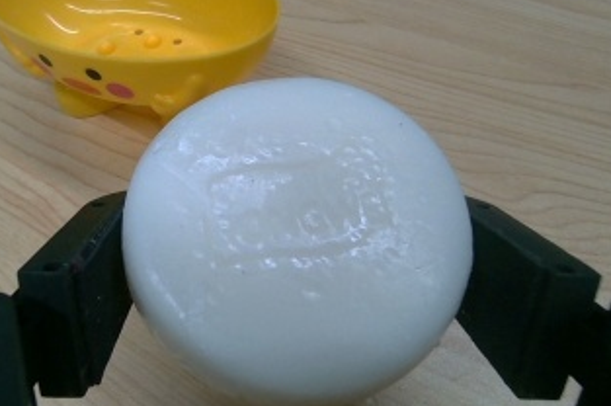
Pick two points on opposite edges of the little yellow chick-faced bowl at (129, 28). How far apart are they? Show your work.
Physical size ≈ 9.9 cm
Opposite edges: (2, 44), (270, 44)
Size in the image = 270 - 2 = 268 px
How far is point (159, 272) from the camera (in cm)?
7.1
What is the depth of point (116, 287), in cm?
8.1
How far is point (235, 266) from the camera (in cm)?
6.9
